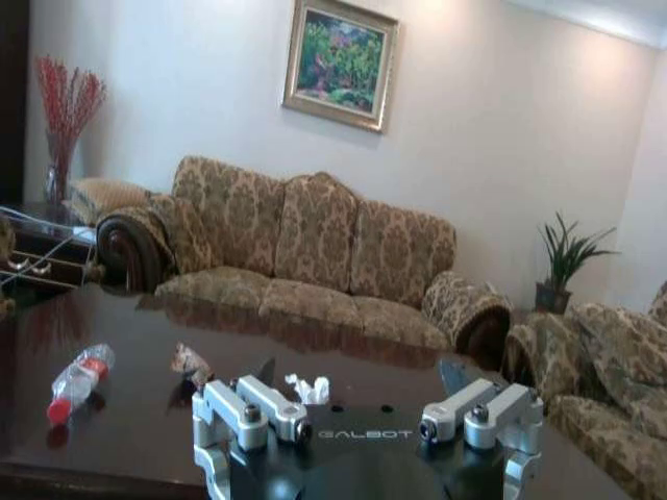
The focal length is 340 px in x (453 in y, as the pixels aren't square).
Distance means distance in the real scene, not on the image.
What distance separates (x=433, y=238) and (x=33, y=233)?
2.367 meters

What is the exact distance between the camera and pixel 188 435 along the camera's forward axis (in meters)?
0.699

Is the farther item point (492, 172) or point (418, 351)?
point (492, 172)

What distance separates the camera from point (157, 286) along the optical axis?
1.744 metres

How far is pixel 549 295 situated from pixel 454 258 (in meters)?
0.795

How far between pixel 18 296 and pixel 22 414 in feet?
5.082

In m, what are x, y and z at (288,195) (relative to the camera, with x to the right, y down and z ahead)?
(-0.352, -0.311, 2.393)

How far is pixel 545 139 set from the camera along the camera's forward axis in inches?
109.83

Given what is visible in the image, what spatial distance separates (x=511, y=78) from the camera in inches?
107.07

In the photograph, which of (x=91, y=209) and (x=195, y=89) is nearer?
(x=91, y=209)

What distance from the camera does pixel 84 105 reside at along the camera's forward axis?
233.9 cm

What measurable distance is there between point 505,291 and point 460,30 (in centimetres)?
160.7

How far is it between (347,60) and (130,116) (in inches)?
64.20

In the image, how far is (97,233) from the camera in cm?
169.9

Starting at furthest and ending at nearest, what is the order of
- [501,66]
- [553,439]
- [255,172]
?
[501,66] > [255,172] > [553,439]

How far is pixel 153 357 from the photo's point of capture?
0.942 meters

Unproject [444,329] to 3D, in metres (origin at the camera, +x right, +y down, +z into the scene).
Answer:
(0.622, 0.332, 1.988)

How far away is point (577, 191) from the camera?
2.852 meters

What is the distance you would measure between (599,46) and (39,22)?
4237mm

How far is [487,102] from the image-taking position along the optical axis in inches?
107.03

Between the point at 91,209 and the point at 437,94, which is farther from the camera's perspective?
the point at 437,94

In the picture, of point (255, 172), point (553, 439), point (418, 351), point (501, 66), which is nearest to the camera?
point (553, 439)

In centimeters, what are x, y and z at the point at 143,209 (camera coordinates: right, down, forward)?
(-106.1, -18.0, 183.7)
